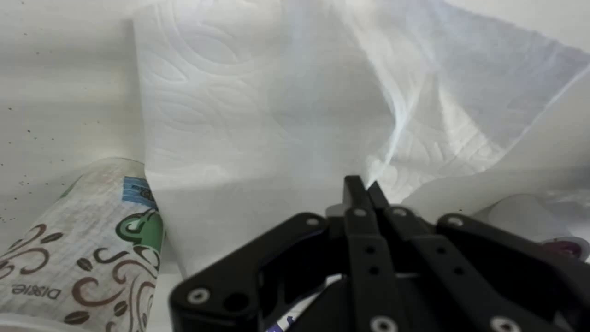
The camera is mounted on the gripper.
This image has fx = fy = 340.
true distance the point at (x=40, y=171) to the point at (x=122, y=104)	8.6 centimeters
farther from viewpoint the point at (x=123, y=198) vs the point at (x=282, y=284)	the point at (x=123, y=198)
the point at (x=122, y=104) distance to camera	19.4 centimeters
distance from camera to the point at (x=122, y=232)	17.8 centimeters
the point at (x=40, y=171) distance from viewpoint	22.5 centimeters
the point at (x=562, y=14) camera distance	16.9 centimeters
